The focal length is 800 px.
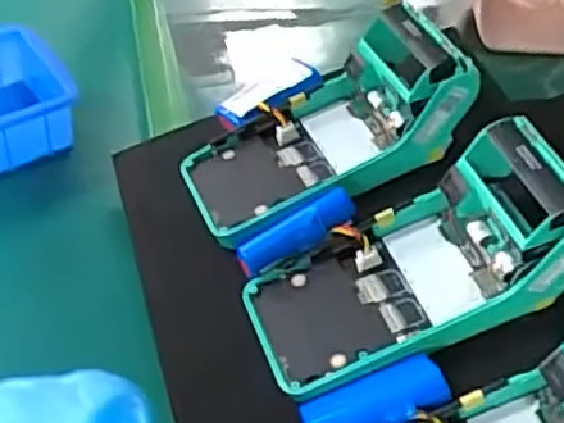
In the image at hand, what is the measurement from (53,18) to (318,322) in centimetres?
46.1

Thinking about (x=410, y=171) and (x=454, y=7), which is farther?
(x=454, y=7)

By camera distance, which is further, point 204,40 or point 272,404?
point 204,40

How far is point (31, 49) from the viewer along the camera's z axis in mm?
563

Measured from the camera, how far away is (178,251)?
0.523 metres

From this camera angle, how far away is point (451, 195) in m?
0.422

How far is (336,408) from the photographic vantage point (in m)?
0.371

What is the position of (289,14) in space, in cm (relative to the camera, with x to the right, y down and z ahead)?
(0.6, -16.3, 66.6)

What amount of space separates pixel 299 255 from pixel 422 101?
11.1 cm

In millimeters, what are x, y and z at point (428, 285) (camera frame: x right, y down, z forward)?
(75, 38, 417)

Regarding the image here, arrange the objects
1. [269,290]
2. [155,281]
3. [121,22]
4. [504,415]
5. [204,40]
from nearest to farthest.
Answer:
1. [504,415]
2. [269,290]
3. [155,281]
4. [204,40]
5. [121,22]

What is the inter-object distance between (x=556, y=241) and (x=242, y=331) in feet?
0.770

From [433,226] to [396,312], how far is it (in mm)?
55

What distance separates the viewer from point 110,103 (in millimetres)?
716

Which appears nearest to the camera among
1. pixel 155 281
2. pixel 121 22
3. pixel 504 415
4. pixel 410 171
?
pixel 504 415

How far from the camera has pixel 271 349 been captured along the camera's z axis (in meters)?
0.405

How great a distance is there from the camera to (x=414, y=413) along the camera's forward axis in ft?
1.190

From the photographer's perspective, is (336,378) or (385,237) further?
(385,237)

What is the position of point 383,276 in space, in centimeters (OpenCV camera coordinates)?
(5.3, 3.4, 42.2)

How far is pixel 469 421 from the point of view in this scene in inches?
14.59

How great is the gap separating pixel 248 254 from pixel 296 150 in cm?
9.1

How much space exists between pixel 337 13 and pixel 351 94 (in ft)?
0.626

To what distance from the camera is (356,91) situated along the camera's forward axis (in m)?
0.492
